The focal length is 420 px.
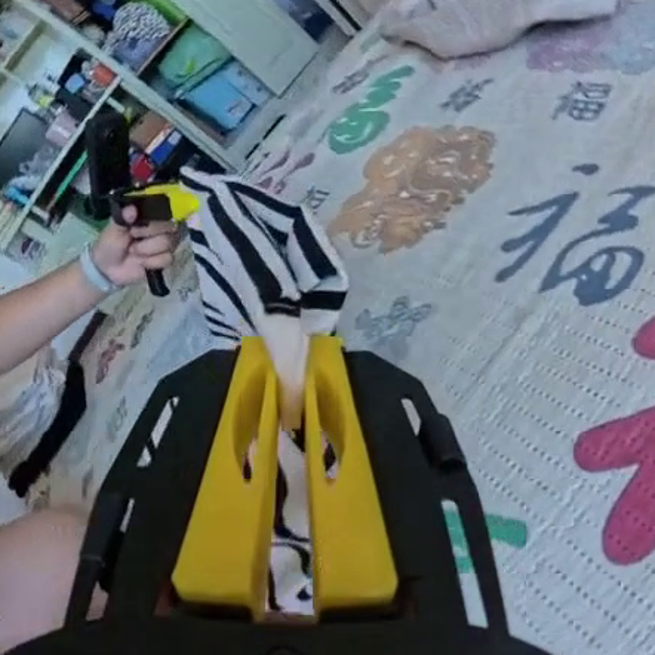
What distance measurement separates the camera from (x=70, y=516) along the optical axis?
376 millimetres

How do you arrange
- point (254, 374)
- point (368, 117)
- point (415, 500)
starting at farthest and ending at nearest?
point (368, 117) > point (254, 374) > point (415, 500)

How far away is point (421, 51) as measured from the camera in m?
0.513

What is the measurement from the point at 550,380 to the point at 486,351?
0.045 meters

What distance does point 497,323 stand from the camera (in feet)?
0.809

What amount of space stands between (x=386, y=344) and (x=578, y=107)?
0.257 m

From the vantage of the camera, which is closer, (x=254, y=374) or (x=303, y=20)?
(x=254, y=374)

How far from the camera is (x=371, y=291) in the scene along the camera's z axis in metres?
0.338

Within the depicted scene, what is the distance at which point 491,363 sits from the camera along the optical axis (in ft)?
0.772

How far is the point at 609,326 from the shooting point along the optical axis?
197mm

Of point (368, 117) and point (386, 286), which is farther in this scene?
point (368, 117)

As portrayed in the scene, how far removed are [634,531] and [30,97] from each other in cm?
276.8

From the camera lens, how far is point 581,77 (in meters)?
0.300

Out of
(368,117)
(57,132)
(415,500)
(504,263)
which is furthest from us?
(57,132)

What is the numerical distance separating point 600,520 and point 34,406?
0.810 m

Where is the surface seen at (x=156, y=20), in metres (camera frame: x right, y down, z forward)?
(-0.794, -1.521, 1.617)

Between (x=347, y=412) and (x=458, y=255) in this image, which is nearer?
(x=347, y=412)

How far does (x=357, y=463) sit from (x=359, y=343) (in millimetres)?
239

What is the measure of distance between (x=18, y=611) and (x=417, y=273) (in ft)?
1.628

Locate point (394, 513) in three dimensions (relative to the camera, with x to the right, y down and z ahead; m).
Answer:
(0.012, 0.033, 0.069)

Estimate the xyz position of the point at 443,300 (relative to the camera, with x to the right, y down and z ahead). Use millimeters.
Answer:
(81, -19, 284)

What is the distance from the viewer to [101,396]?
2.142 feet

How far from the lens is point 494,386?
226mm
